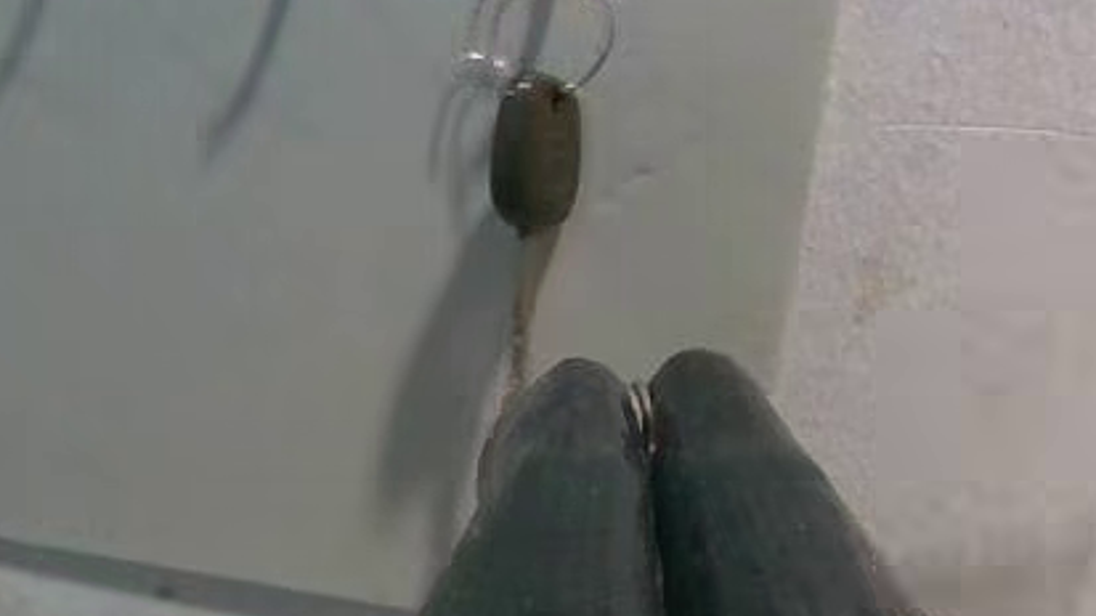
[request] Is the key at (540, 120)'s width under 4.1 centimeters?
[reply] yes
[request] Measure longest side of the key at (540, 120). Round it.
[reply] 3 centimeters
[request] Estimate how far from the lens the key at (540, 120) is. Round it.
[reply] 23 centimeters
